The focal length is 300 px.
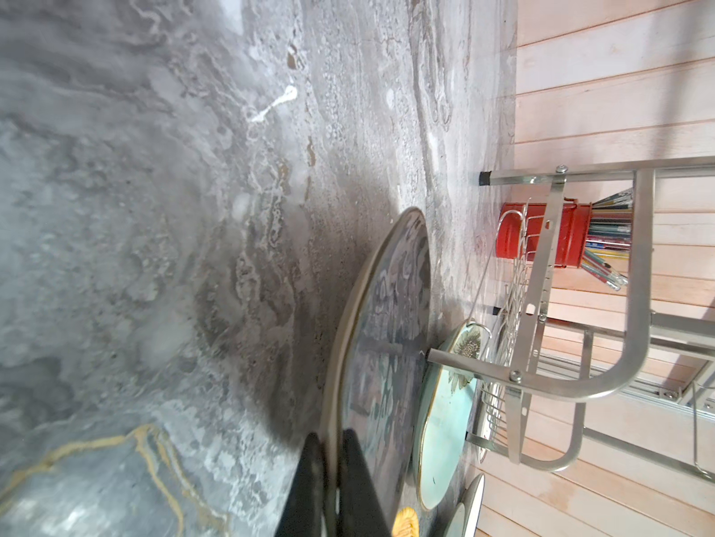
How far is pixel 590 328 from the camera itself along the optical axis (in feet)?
1.68

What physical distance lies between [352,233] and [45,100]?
0.13 m

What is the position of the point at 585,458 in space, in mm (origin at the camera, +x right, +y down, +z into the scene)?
(551, 433, 776)

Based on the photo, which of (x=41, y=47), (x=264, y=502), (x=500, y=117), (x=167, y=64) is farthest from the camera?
(x=500, y=117)

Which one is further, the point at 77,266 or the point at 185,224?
the point at 185,224

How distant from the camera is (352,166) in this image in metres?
0.17

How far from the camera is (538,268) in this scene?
0.857ft

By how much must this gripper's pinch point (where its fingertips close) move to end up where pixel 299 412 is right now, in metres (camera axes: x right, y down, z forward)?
(-0.022, 0.017, 0.061)

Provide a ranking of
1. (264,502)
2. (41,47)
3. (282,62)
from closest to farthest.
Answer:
1. (41,47)
2. (282,62)
3. (264,502)

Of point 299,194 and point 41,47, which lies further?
point 299,194

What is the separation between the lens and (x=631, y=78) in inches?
18.16

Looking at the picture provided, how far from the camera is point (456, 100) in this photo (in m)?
0.29

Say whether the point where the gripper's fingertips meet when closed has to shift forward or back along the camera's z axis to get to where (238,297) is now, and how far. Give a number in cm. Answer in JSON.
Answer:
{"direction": "forward", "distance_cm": 2.1}

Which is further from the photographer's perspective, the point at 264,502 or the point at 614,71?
the point at 614,71

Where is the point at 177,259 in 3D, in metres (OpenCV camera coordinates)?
(-0.059, -0.003, 0.093)

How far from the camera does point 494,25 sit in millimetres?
351

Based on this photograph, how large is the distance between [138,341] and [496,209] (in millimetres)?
520

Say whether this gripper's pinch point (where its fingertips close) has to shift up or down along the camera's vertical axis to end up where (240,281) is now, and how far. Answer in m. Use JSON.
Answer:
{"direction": "up", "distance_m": 0.049}

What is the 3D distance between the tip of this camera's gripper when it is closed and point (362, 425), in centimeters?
3.4

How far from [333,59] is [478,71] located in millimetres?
253

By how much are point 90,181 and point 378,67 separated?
0.513 feet

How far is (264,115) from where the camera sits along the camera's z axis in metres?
0.12

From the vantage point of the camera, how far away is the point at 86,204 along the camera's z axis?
0.07 m

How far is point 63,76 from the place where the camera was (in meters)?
0.07

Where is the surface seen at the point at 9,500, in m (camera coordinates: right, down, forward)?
(-0.086, 0.053, 0.064)

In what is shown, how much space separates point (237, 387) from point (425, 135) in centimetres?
21.2

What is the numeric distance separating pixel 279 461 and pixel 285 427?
0.053 feet
